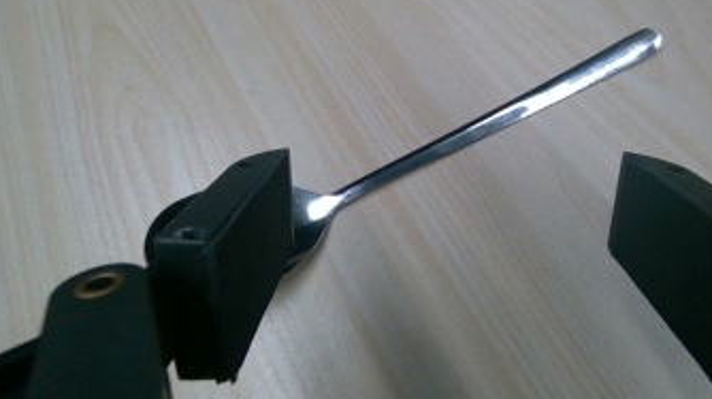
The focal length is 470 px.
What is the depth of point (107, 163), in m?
0.16
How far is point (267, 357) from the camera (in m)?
0.13
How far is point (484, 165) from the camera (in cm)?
15.5
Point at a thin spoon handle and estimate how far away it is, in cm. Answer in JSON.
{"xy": [640, 43], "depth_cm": 17.3}
